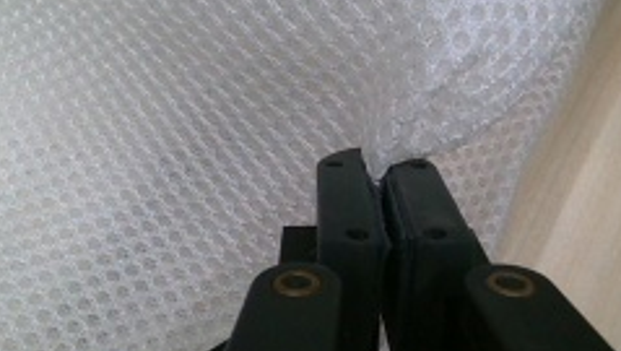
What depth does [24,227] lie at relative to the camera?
0.135 m

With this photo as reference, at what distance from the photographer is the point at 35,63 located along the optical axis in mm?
149

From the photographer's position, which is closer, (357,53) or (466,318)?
(466,318)

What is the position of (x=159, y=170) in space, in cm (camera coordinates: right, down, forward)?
(-3.6, -0.1, 13.8)

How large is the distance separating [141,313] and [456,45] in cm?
8.7

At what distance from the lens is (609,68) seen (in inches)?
6.21

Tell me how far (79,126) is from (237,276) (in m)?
0.056

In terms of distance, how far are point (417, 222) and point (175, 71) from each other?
7.9cm

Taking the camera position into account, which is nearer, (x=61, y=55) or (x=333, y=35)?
(x=333, y=35)

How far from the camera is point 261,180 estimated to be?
0.135m

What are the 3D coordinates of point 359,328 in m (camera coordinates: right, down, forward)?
(0.007, 0.023, 0.082)

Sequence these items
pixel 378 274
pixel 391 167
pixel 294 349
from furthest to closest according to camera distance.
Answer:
pixel 391 167
pixel 378 274
pixel 294 349

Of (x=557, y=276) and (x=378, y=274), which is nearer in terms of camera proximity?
(x=378, y=274)

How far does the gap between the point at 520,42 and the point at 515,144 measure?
0.028m

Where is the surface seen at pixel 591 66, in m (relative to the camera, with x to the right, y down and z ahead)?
(0.080, -0.031, 0.158)

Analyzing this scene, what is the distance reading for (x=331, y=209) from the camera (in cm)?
9.3

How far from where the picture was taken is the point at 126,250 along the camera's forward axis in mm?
132

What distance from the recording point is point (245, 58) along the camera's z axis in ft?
0.432

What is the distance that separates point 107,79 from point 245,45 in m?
0.039

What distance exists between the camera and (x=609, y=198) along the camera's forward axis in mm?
147

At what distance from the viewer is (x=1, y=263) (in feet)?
0.427

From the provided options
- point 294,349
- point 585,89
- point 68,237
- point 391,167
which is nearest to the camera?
point 294,349
